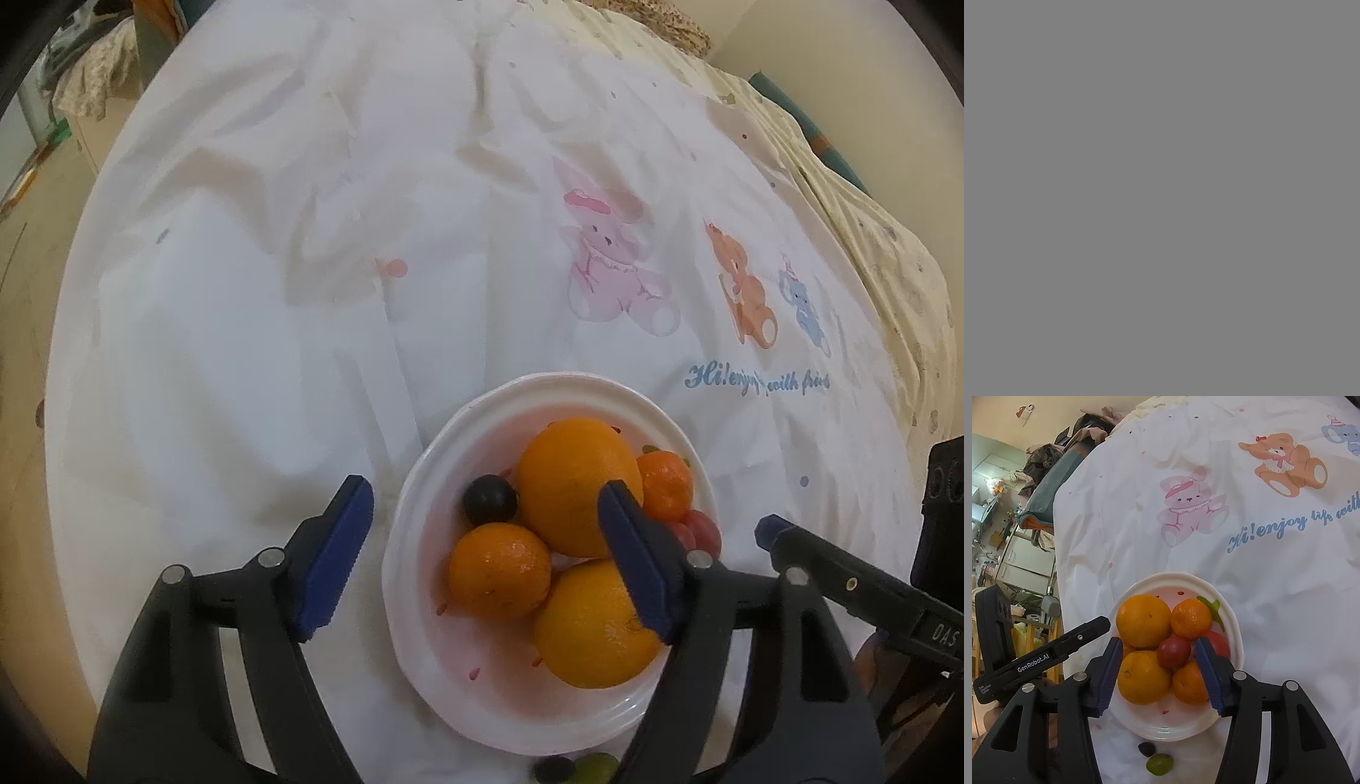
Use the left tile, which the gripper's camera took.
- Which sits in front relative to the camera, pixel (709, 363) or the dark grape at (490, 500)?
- the dark grape at (490, 500)
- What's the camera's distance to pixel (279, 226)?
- approximately 16.4 cm
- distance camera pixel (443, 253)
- approximately 19.2 cm
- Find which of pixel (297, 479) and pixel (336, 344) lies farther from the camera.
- pixel (336, 344)
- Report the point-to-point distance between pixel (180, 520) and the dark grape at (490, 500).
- approximately 13.3 cm
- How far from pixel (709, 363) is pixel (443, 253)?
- approximately 19.7 cm
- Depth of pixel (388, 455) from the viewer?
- approximately 15.2 cm
